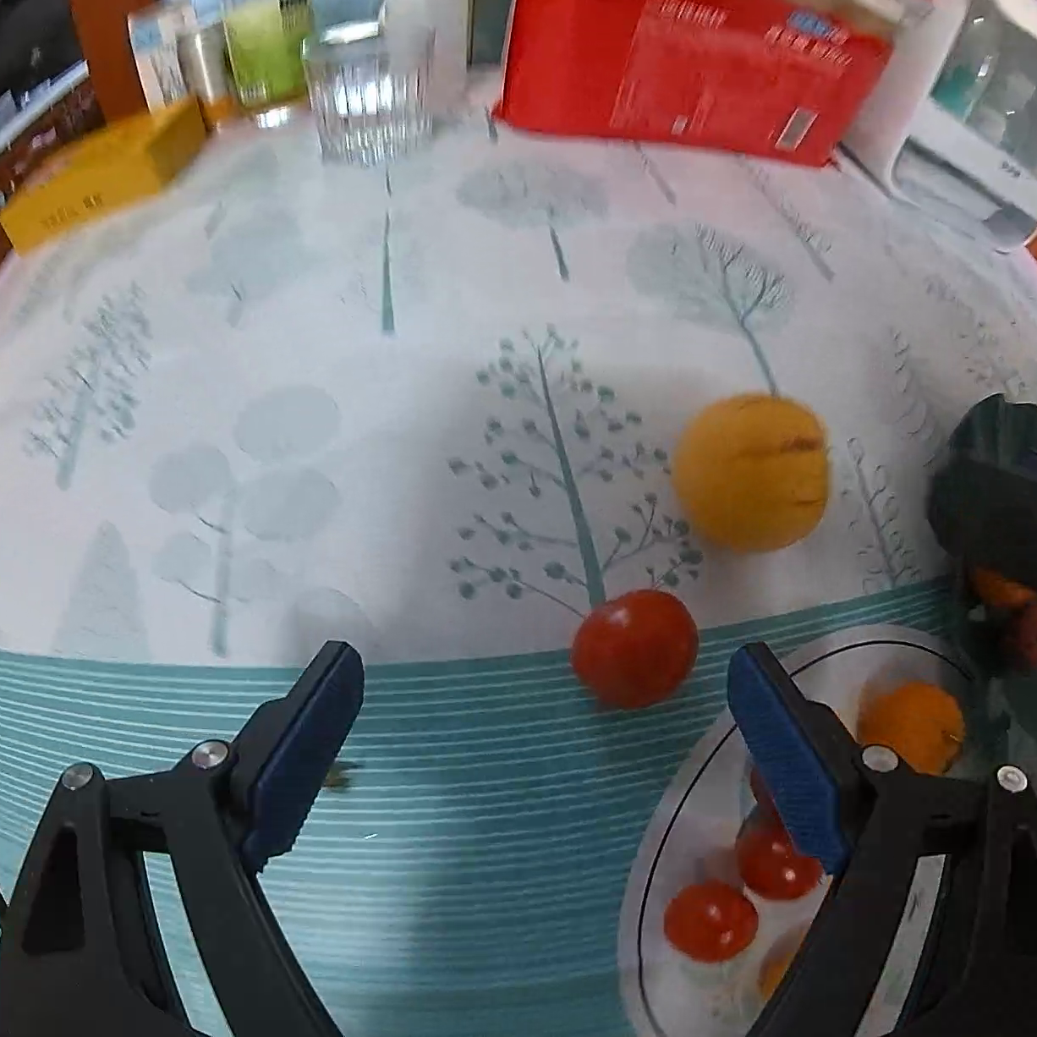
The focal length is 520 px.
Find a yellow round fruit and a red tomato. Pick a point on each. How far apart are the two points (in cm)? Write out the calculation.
Yellow round fruit: pixel (750, 471), depth ≈ 13.8 cm
Red tomato: pixel (634, 646), depth ≈ 13.4 cm
Gap in the image plane ≈ 5.8 cm
Depth gap = 13.8 - 13.4 = 0.4 cm
Distance = √(gap in the image plane² + depth gap²) = √(5.8² + 0.4²) = 5.8 cm
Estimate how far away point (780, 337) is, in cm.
22.4
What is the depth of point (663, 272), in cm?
23.4
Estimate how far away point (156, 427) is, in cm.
17.5
